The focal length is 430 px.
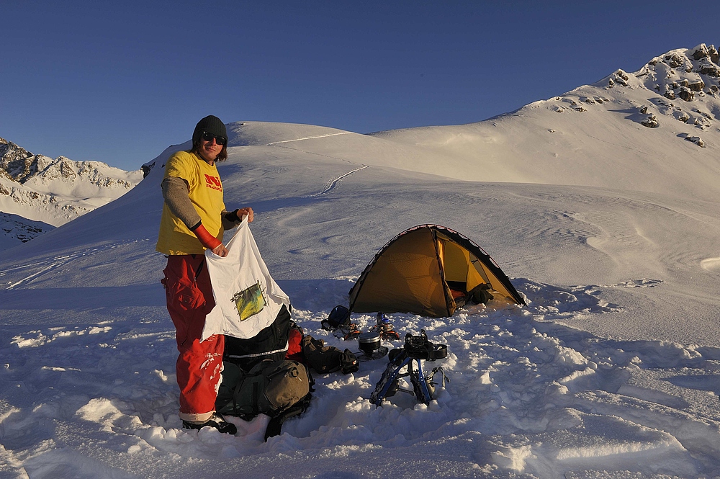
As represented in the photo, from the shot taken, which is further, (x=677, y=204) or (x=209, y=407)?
(x=677, y=204)

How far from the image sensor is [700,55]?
73000 millimetres

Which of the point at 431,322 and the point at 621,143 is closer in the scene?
the point at 431,322

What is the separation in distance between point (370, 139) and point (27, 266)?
25.4 meters

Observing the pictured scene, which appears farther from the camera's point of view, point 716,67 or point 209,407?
point 716,67

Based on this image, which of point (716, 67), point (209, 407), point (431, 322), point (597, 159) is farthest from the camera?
point (716, 67)

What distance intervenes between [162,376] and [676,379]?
4166 millimetres

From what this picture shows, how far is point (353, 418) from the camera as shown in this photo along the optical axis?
2947mm

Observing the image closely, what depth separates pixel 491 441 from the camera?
2.38 meters

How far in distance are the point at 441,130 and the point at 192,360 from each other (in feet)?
141

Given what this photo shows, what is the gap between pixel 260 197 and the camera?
13867 millimetres

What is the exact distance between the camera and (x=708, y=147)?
1805 inches

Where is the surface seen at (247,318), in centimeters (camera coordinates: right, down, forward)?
(-88, 61, 334)

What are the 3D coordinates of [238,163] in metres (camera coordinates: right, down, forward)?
(-5.62, -3.54, 19.91)

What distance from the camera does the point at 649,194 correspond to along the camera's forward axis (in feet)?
44.1

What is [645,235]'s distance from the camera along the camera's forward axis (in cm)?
873

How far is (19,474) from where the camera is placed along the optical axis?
7.19ft

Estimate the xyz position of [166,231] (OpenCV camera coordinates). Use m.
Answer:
(-1.34, -0.05, 2.98)

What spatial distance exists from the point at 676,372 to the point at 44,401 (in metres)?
4.77

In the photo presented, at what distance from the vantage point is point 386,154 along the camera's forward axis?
28.4 metres

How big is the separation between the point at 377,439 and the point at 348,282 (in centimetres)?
410

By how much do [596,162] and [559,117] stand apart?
13876 mm

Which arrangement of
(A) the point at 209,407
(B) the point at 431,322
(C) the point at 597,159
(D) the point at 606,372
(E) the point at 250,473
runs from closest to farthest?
(E) the point at 250,473, (A) the point at 209,407, (D) the point at 606,372, (B) the point at 431,322, (C) the point at 597,159
